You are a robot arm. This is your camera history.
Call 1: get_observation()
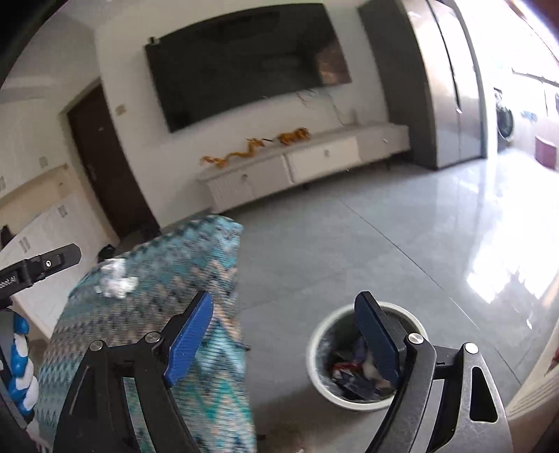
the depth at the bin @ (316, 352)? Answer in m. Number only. 0.39
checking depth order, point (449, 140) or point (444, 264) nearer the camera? point (444, 264)
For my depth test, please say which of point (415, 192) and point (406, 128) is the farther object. point (406, 128)
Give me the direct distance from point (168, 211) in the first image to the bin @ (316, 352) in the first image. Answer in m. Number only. 1.79
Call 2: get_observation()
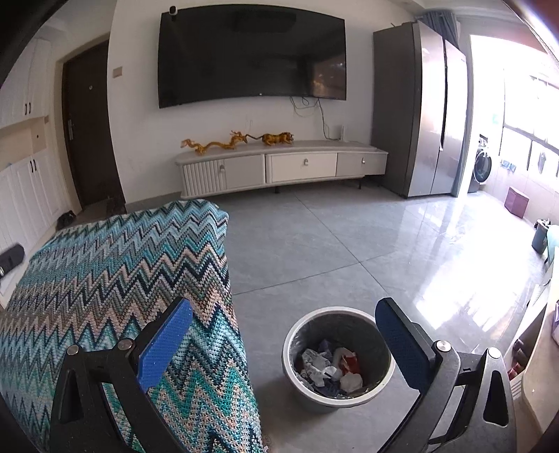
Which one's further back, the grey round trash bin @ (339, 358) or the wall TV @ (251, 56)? wall TV
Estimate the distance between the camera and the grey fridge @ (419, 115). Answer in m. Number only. 1.29
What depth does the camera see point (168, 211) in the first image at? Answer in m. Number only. 1.72
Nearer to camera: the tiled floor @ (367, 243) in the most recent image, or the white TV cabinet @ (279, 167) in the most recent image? tiled floor
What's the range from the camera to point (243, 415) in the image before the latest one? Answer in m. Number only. 0.17
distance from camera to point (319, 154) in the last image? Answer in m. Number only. 1.58
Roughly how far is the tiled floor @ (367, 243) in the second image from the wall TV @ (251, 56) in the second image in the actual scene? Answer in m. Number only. 1.59
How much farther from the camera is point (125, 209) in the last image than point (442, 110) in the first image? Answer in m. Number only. 0.36
